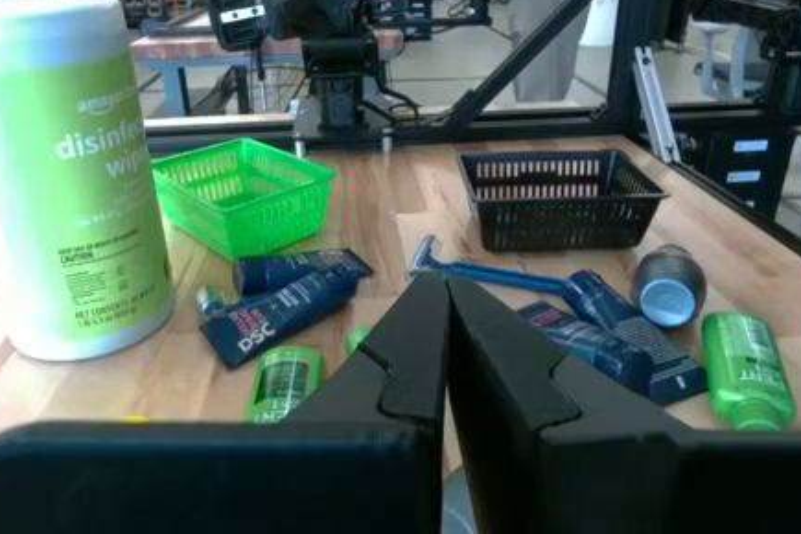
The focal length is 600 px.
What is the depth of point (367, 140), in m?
0.771
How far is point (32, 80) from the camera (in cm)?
30.9
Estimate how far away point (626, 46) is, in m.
0.750
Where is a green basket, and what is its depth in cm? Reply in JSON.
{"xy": [231, 212], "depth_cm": 47.1}
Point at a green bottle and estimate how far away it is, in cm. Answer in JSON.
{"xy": [750, 394], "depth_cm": 30.9}
